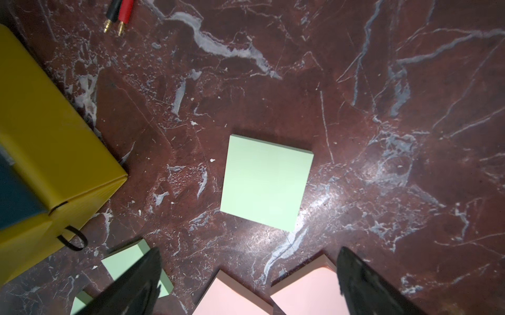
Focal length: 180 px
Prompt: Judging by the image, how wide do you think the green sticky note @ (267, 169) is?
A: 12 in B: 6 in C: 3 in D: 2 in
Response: C

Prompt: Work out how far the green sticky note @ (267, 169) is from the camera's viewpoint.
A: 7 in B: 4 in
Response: A

